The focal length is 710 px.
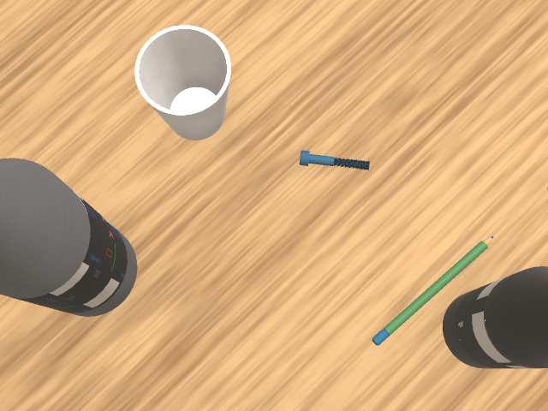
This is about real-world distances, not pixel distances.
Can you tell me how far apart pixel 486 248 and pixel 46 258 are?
34.9cm

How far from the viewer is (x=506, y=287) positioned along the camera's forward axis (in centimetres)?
42.6

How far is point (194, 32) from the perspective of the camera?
0.524m

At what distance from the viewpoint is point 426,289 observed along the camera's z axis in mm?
561

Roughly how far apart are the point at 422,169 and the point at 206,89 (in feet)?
0.633

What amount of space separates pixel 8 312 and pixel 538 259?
42.7 cm

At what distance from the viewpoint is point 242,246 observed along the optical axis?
0.575m

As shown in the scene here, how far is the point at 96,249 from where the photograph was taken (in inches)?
17.33

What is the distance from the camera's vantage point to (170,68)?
1.844 feet

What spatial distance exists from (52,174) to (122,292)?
0.173 meters

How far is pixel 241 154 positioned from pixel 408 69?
16.1 cm

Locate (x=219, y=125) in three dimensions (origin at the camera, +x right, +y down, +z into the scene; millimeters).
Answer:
(-45, -67, 587)

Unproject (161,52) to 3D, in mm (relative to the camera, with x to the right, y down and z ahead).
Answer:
(-86, -116, 537)

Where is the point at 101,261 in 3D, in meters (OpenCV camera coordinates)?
(-0.112, 0.036, 0.458)

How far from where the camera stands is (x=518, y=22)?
0.618 m

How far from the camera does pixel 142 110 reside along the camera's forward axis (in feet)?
1.972

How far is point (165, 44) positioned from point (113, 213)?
0.146 meters

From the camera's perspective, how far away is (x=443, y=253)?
57.3cm
